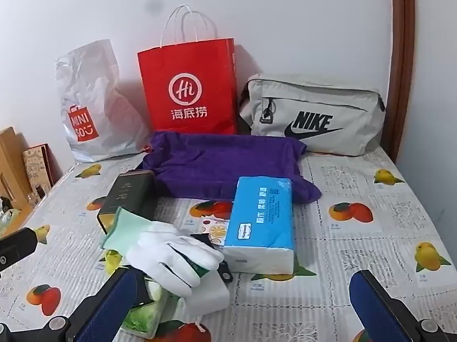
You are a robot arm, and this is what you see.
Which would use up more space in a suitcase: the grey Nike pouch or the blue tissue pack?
The grey Nike pouch.
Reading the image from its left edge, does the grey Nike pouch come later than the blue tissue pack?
Yes.
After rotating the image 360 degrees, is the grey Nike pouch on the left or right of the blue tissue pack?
Right.
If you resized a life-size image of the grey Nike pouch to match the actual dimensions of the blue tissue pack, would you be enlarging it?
No.
